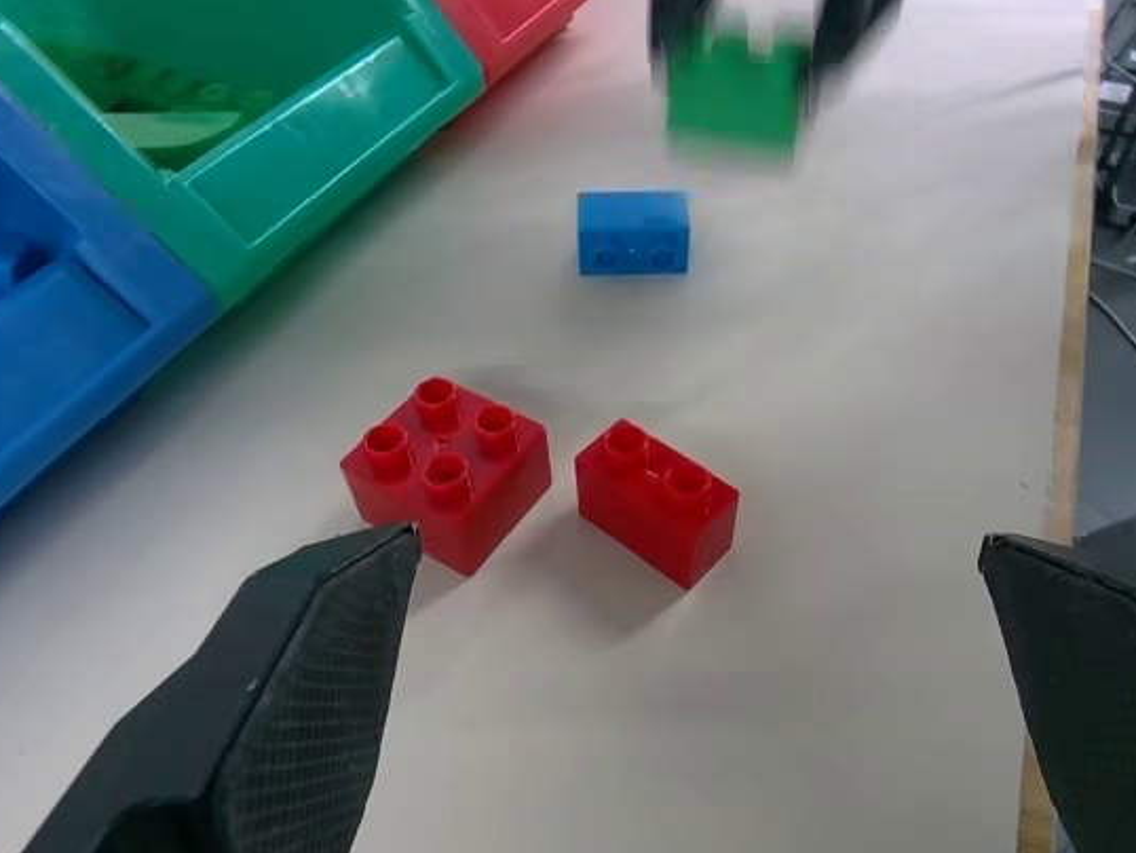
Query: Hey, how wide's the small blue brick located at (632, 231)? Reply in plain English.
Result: Measured across, the small blue brick located at (632, 231) comes to 1.3in.
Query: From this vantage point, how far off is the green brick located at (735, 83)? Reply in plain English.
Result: The z-distance from the camera to the green brick located at (735, 83) is 8.4in.
